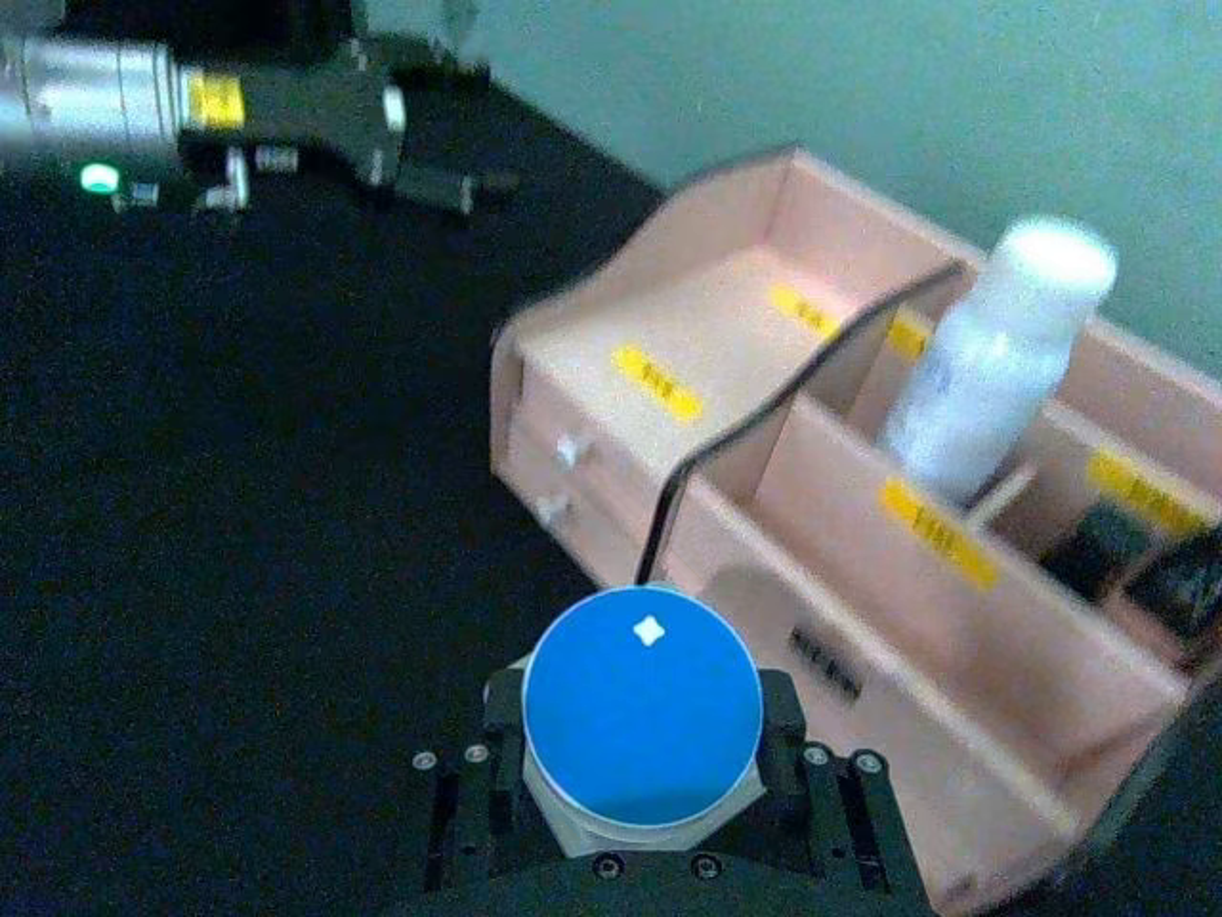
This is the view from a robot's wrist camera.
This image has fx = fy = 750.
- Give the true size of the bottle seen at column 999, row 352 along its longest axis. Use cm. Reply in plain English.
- A ruler laid along the bottle seen at column 999, row 352 would read about 10.0cm.
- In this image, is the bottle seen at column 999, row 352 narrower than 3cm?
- no
